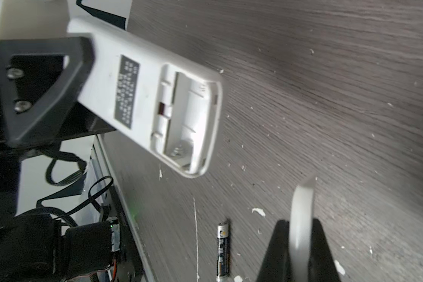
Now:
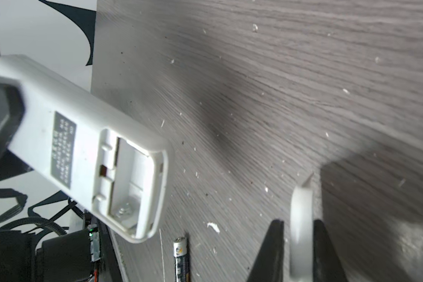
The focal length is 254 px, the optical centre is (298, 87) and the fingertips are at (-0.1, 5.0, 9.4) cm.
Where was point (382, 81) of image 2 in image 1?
[419, 99]
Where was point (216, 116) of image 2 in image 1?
[268, 119]
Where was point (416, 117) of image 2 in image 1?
out of view
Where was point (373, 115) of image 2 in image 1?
[410, 122]
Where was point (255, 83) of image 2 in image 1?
[309, 94]
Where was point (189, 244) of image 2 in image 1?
[231, 228]
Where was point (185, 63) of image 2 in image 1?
[236, 74]
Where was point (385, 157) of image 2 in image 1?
[419, 151]
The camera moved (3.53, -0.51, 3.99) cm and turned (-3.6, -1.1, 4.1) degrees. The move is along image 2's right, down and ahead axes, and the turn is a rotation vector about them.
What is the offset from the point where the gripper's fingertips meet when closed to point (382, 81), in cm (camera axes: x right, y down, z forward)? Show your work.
In image 1: (419, 99)
Lens distortion: small
With the camera's turn undone = (419, 99) rotated by (3.6, 1.1, -4.1) degrees = (425, 74)
Shift in x = 425 - 382 = 43 px
Pixels from centre = 425 - 298 = 127 px
Depth = (focal length × move right - pixels from centre × move ahead) / shift = (254 × 3.53 - 127 × 3.99) / 43 = (896.62 - 506.73) / 43 = 389.89 / 43 = 9.1 cm
Right of the camera = (x - centre x) × depth / focal length = (382 - 298) × 9.1 / 254 = 3.0 cm
Down from the camera = (y - centre y) × depth / focal length = (81 - 87) × 9.1 / 254 = -0.2 cm
From the fingertips = (right, down, depth) - fingertips = (3.0, -0.2, 9.1) - (-0.1, 5.0, 9.4) = (3.1, -5.2, -0.3) cm
Between the fingers? no
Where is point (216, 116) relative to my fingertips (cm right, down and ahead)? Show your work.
In image 1: (268, 119)
Lens distortion: small
With the camera's turn undone = (268, 119) rotated by (3.6, 1.1, -4.1) degrees = (275, 105)
Shift in x = 275 - 216 = 59 px
Pixels from centre = 275 - 298 = -23 px
Depth = (focal length × move right - pixels from centre × move ahead) / shift = (254 × 3.53 - (-23) × 3.99) / 59 = (896.62 - (-91.77)) / 59 = 988.39 / 59 = 16.8 cm
Right of the camera = (x - centre x) × depth / focal length = (216 - 298) × 16.8 / 254 = -5.4 cm
Down from the camera = (y - centre y) × depth / focal length = (116 - 87) × 16.8 / 254 = 1.9 cm
From the fingertips = (right, down, depth) - fingertips = (-5.4, 1.9, 16.8) - (-0.1, 5.0, 9.4) = (-5.3, -3.1, 7.4) cm
Between the fingers? no
